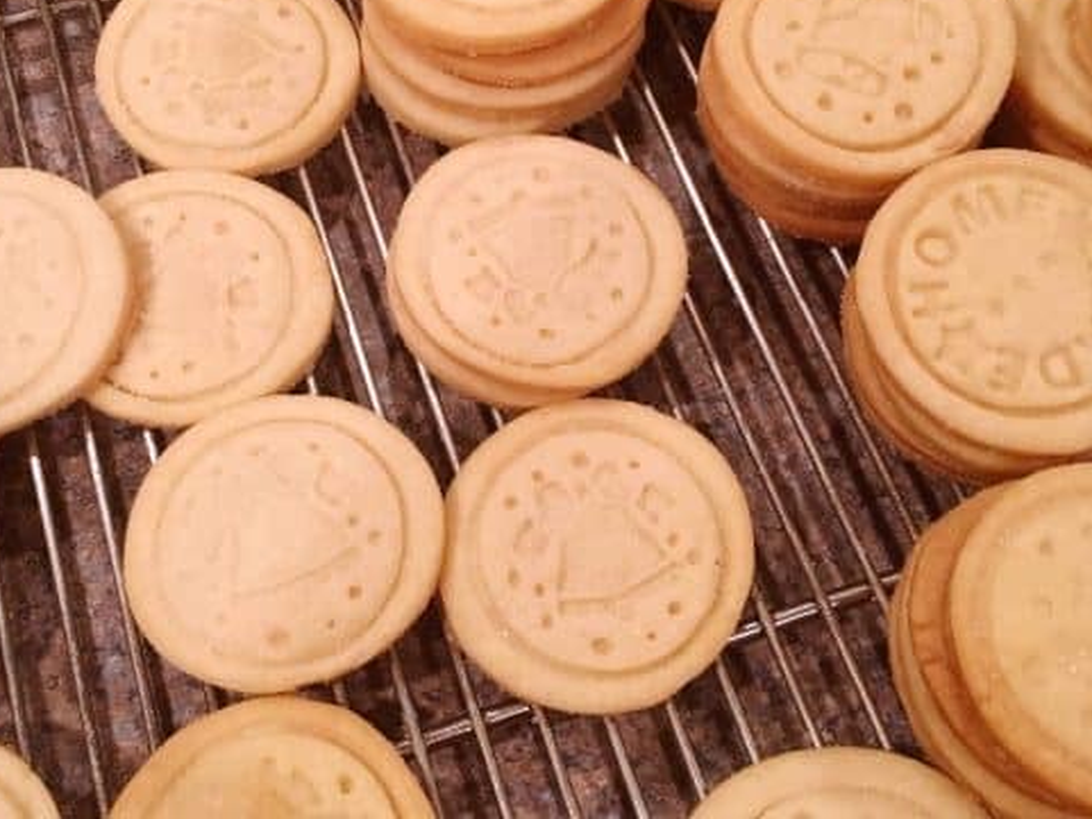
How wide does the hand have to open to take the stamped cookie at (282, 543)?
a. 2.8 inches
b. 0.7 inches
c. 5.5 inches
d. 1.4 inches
a
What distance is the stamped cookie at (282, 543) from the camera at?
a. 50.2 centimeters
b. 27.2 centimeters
a
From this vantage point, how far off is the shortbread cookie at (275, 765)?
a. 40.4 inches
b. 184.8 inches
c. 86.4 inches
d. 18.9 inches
d
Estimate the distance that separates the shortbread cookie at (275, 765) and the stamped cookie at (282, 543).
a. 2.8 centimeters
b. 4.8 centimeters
b
